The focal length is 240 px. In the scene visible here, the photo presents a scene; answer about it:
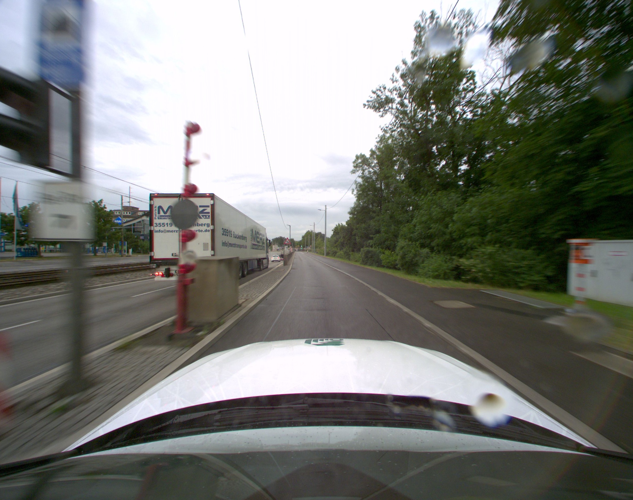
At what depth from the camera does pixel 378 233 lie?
2722 cm

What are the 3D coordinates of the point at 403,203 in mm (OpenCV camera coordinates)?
(10263, -5593, 29418)

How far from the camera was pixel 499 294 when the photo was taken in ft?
23.1

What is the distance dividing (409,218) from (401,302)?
728 inches

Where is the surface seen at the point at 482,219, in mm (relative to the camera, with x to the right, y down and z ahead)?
(8958, -1610, 13095)

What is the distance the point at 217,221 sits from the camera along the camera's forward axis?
34.3 feet

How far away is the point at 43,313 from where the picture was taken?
21.6 ft

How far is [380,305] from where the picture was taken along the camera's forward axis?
665 cm

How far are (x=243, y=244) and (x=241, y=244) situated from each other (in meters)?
0.55

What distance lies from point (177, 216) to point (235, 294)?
227 cm

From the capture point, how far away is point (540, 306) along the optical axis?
222 inches

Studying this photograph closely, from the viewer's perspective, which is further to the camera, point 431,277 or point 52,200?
point 431,277

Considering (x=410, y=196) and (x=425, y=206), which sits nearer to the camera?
(x=425, y=206)

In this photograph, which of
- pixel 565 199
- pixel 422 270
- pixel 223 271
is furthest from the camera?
pixel 422 270

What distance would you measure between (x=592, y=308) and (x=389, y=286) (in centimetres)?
537

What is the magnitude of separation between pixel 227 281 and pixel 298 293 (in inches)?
146

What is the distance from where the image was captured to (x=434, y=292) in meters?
7.95

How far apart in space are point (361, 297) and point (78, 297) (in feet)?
35.6

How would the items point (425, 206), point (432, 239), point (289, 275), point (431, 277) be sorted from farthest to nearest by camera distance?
1. point (432, 239)
2. point (425, 206)
3. point (289, 275)
4. point (431, 277)

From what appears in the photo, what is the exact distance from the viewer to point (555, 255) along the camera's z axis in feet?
30.7

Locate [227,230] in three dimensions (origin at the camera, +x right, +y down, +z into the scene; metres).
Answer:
(-4.62, -0.87, 11.75)

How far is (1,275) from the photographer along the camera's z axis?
14836mm

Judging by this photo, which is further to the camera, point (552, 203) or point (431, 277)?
point (431, 277)
